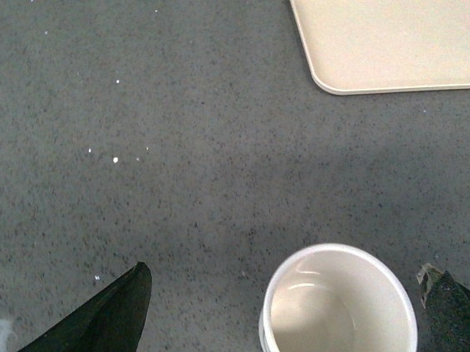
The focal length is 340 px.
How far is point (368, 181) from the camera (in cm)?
33.5
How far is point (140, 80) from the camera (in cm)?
37.4
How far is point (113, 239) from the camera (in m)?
0.287
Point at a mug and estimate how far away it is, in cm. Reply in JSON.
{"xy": [338, 328], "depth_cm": 26.6}
